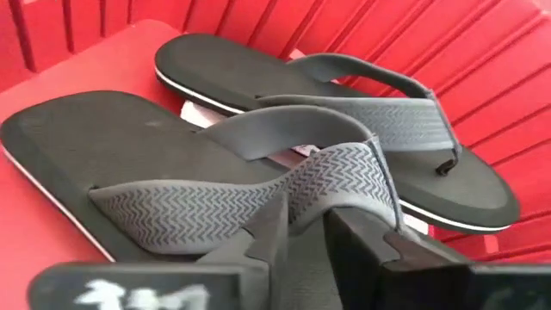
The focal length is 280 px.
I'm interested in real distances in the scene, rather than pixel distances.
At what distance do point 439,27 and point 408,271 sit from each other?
0.214 m

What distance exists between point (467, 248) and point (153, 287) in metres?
0.313

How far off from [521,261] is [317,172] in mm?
247

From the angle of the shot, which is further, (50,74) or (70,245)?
(50,74)

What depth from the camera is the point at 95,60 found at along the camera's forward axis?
8.61 inches

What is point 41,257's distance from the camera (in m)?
0.147

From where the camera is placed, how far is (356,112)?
14.8cm

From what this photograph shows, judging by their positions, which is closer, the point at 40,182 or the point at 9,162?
the point at 40,182

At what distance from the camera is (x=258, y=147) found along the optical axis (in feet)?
0.521

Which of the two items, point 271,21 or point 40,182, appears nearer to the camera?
point 40,182

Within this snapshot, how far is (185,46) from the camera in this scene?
8.48 inches

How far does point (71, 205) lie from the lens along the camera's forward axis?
4.98 inches

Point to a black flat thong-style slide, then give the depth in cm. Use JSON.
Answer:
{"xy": [104, 164], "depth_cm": 13.7}

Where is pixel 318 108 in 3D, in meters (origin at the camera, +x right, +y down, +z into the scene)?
(0.020, -0.024, 0.135)

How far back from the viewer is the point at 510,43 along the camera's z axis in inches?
7.63

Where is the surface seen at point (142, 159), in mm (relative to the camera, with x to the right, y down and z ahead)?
(-70, 1, 143)

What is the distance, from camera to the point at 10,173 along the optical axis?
0.157 metres

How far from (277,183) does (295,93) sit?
4.56 inches

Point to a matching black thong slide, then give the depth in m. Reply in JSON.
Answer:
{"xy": [344, 129], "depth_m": 0.128}
